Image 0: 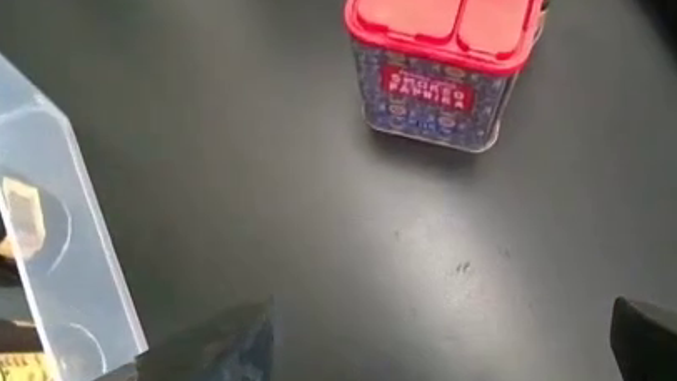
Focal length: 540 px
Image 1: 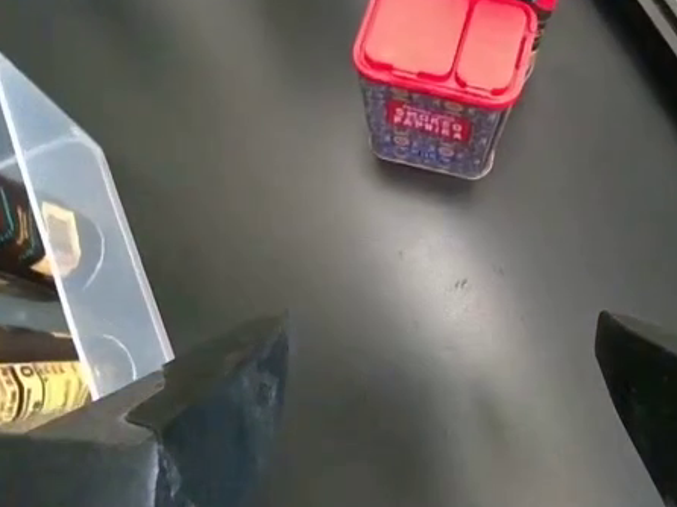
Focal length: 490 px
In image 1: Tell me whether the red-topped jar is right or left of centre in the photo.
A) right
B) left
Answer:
A
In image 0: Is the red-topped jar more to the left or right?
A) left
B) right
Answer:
B
